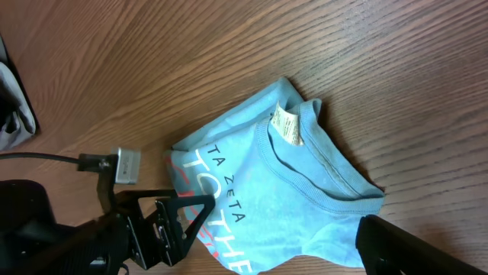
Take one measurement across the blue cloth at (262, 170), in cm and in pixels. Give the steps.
Real size ≈ 20.0 cm
Edges: (226, 112), (316, 256)
Size in pixels = √((316 − 226)² + (256 − 112)²) = 170 px
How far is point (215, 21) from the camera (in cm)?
28.7
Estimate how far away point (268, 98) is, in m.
0.253
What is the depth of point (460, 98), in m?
0.202
